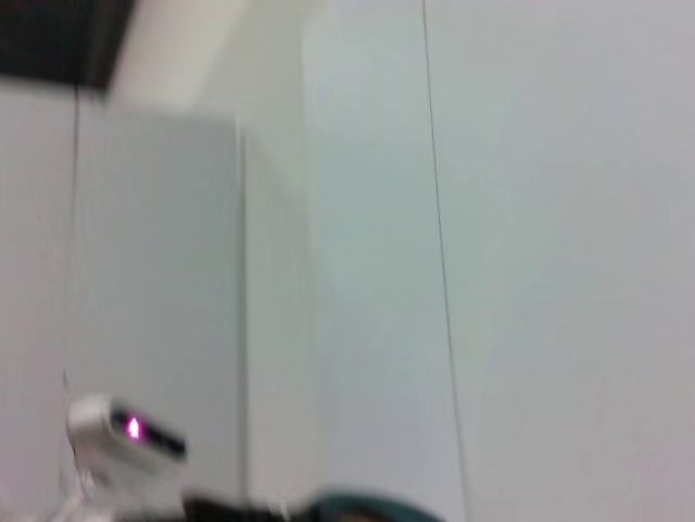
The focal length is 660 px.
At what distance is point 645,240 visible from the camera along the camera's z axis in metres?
0.556

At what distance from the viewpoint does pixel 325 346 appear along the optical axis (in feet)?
3.360

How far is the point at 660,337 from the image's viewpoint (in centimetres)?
53.7

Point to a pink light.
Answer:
(134,429)

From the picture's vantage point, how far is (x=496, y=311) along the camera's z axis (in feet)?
2.300

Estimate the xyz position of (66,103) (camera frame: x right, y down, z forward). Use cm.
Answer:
(-58.1, -32.2, 134.1)

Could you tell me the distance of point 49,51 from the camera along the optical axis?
3.186 metres

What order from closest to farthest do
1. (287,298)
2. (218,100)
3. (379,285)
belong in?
(379,285)
(287,298)
(218,100)

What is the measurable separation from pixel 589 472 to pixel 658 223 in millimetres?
227

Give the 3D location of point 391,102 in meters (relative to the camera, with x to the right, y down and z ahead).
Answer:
(0.051, -0.220, 0.901)

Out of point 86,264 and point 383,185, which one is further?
point 86,264

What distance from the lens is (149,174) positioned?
4.493 ft

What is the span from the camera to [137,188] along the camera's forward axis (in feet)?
4.448

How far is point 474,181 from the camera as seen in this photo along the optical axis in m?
0.745

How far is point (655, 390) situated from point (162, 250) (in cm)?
103.7

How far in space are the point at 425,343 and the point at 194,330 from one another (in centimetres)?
67.0

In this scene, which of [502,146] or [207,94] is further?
[207,94]

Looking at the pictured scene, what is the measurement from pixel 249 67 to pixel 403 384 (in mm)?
832
